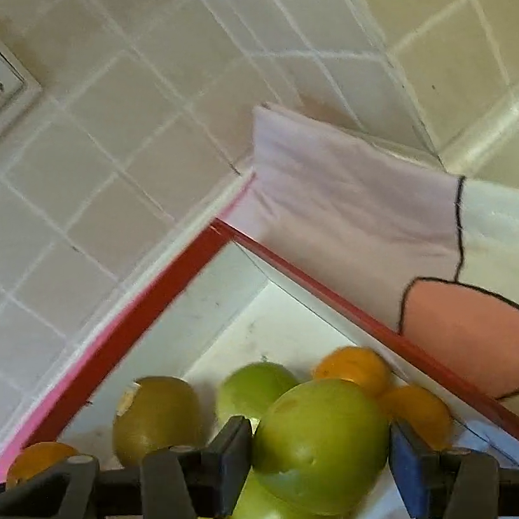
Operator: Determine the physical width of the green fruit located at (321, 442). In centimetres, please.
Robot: 3.6 centimetres.
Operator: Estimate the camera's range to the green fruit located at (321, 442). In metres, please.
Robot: 0.125 metres.
